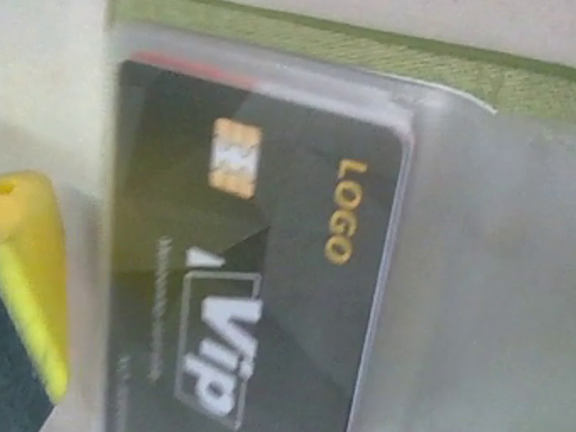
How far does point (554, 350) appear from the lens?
0.088 meters

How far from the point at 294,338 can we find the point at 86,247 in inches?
2.49

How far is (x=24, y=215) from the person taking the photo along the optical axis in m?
0.109

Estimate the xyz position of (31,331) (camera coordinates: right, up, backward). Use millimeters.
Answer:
(-40, -18, -106)

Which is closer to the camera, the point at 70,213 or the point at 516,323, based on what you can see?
the point at 516,323

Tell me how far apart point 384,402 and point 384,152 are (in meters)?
0.038

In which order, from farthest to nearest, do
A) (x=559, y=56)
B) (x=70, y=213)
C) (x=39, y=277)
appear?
(x=70, y=213) > (x=39, y=277) > (x=559, y=56)

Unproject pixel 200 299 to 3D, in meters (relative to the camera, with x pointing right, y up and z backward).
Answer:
(-0.015, -0.014, -0.114)

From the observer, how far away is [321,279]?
0.099 metres

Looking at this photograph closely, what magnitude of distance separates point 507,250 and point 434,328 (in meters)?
0.015

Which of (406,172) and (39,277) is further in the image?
(39,277)

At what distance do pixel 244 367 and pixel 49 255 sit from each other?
39 mm

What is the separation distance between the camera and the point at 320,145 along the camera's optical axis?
0.094 meters

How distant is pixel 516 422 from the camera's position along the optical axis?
9.3 cm

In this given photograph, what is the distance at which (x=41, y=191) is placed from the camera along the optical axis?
12.2 centimetres

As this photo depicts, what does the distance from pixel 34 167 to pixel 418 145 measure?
3.83 inches

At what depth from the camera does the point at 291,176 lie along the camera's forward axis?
0.098m

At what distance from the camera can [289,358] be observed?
4.14 inches

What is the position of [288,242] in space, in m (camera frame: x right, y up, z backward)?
(0.000, -0.004, -0.101)

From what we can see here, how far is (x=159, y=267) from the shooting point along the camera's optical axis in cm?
11.8

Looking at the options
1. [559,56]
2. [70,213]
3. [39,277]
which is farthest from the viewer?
[70,213]
